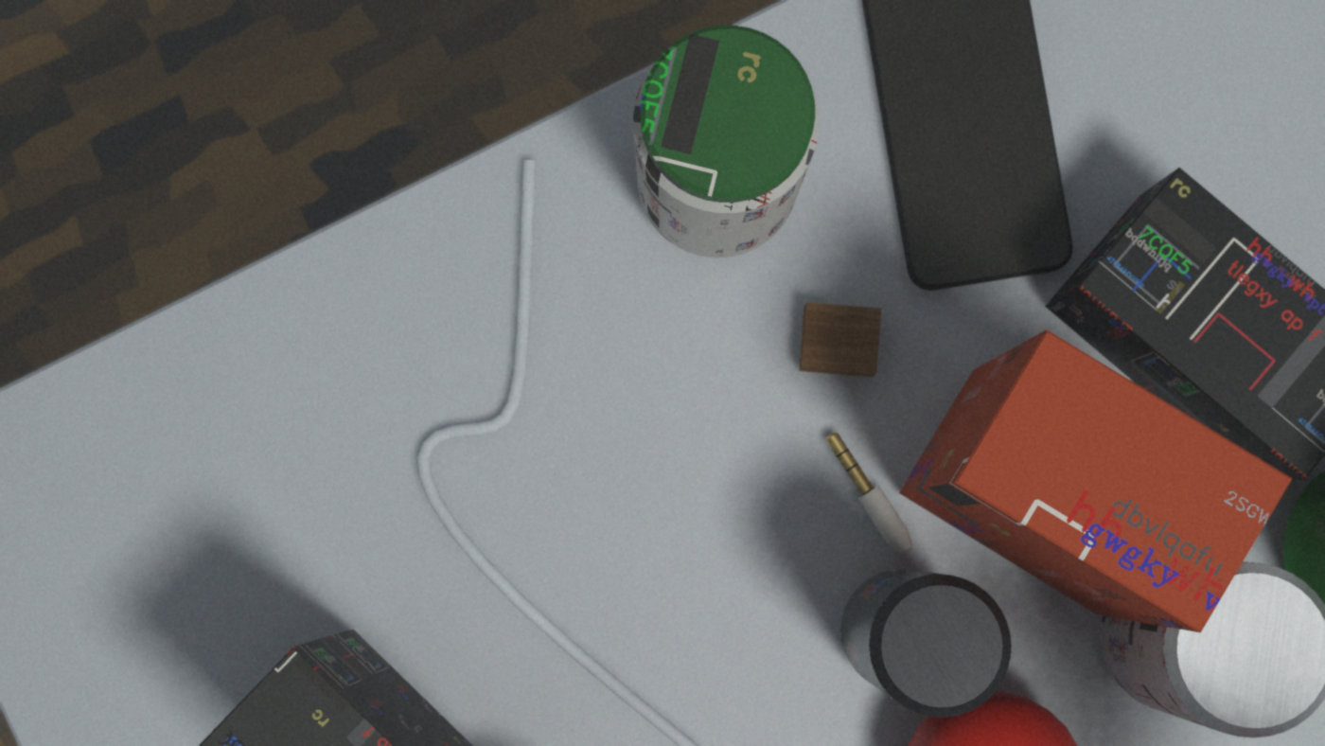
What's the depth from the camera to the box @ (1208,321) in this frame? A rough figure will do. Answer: Around 83 centimeters.
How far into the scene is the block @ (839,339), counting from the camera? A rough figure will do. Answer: Maybe 88 centimeters.
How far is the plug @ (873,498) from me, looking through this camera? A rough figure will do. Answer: The plug @ (873,498) sits about 88 centimeters away.
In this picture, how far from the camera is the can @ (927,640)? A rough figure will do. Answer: It's 76 centimeters away.
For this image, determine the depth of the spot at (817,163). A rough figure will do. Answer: 91 centimeters or so.
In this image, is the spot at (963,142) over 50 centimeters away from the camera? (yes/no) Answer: Yes.
